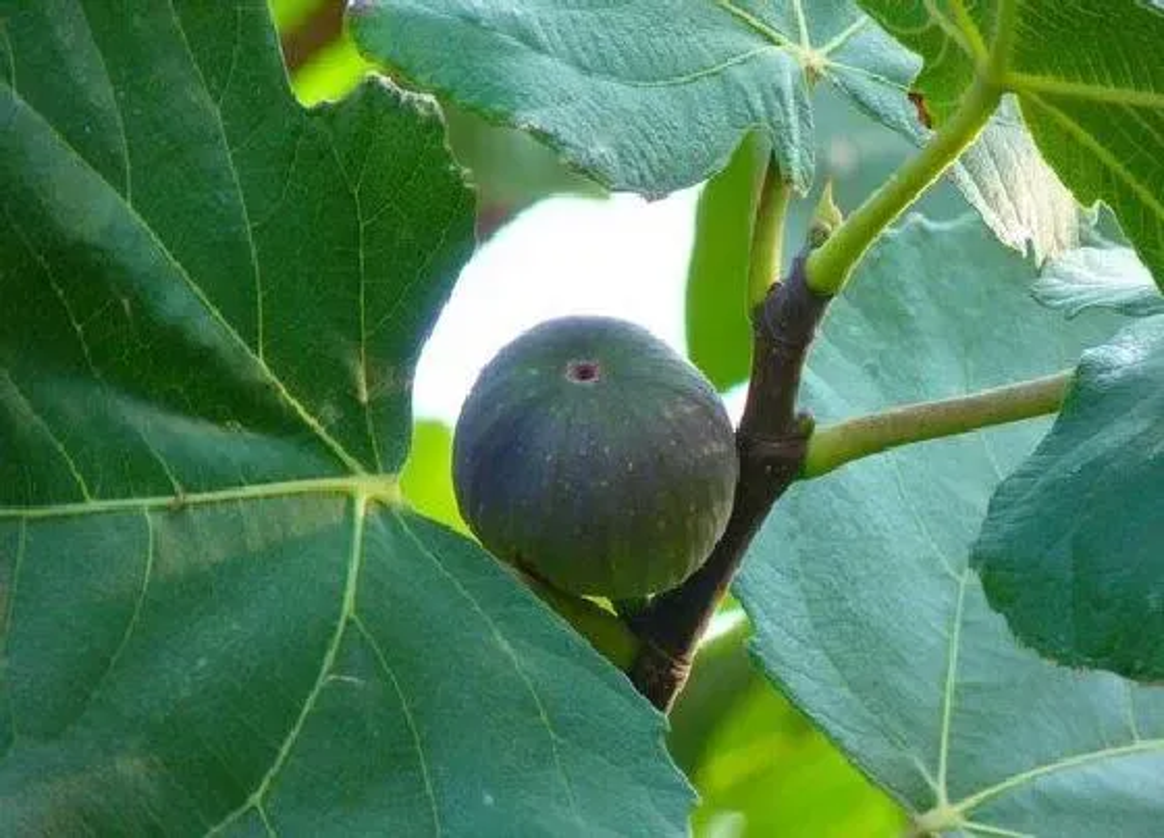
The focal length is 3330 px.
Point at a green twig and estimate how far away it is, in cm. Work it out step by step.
Location: (932, 421)
Edge pixels: (805, 456), (1069, 385)
Size in the image = √((1069 − 805)² + (456 − 385)²) = 273 px
True size ≈ 4.6 cm
Distance = focal length × true size ÷ size in the image = 3330 × 4.6 ÷ 273 = 56.1 cm
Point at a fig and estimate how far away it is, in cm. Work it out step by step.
Location: (595, 458)
Edge pixels: (485, 369), (709, 552)
Size in the image = √((709 − 485)² + (552 − 369)²) = 289 px
True size ≈ 4.7 cm
Distance = focal length × true size ÷ size in the image = 3330 × 4.7 ÷ 289 = 54.2 cm
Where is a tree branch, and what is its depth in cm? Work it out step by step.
Location: (755, 485)
Edge pixels: (655, 705), (801, 256)
Size in the image = √((801 − 655)² + (705 − 256)²) = 472 px
True size ≈ 7.9 cm
Distance = focal length × true size ÷ size in the image = 3330 × 7.9 ÷ 472 = 55.7 cm
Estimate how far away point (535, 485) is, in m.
0.537
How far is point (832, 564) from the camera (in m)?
0.653
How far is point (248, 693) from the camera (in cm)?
53.3
